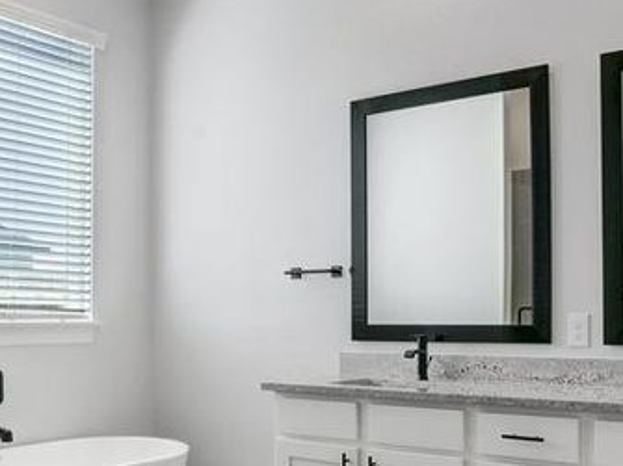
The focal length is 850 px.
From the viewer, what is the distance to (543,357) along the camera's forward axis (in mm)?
3195

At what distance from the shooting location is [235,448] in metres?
3.97

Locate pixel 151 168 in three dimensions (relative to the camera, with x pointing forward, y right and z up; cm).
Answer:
(444, -84, 33)

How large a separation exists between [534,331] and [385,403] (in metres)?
0.67

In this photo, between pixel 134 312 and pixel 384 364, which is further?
pixel 134 312

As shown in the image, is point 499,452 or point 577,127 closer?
point 499,452

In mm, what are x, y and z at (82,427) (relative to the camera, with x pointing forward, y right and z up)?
(3910, -1096, -932)

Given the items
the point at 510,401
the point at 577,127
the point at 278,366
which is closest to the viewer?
the point at 510,401

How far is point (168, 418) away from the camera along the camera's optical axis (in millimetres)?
4239

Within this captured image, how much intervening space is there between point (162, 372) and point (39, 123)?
1.36 meters

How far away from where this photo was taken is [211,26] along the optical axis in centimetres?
429

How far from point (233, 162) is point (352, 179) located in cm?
68

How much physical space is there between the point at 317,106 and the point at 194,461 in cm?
180

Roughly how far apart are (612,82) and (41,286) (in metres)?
2.48

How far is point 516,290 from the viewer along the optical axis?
3296 millimetres

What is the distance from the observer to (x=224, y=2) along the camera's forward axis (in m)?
4.25

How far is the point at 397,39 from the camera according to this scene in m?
3.71

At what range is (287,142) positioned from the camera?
398cm

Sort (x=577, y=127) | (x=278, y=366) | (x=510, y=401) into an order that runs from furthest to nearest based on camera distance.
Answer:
(x=278, y=366) > (x=577, y=127) > (x=510, y=401)

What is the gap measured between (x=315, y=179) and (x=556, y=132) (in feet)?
3.49

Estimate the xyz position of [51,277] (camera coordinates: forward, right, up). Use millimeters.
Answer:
(3867, -1214, -207)

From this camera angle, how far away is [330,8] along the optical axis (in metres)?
3.91

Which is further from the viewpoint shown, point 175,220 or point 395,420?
point 175,220
